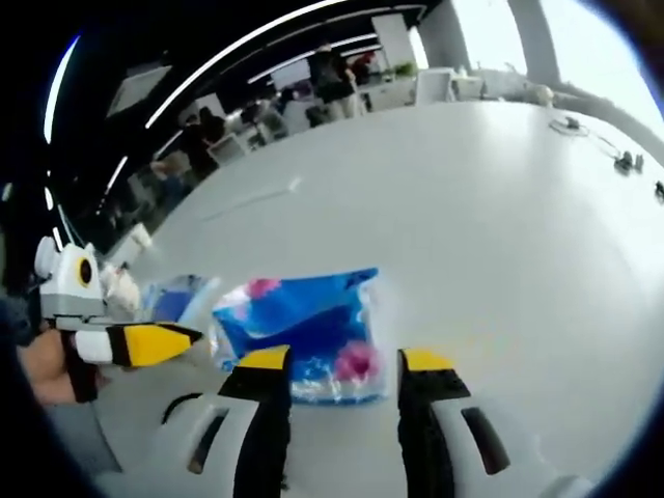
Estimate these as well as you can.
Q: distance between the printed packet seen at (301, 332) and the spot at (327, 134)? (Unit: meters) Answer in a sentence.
It comes to 0.671 m.

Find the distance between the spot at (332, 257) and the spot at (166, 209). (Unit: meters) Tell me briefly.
About 4.605 m apart.

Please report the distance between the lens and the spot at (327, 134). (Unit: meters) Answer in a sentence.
Its depth is about 0.643 m.

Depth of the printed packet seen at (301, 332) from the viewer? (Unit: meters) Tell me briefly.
0.140 m from the camera.

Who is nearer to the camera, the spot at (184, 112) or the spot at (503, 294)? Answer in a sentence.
The spot at (503, 294) is in front.

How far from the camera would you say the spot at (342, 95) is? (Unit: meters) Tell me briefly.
2.031 m from the camera.

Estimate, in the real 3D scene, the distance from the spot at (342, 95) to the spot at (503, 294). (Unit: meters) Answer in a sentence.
It comes to 2.639 m.

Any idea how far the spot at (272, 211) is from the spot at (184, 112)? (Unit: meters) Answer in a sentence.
I'd say 4.916 m.

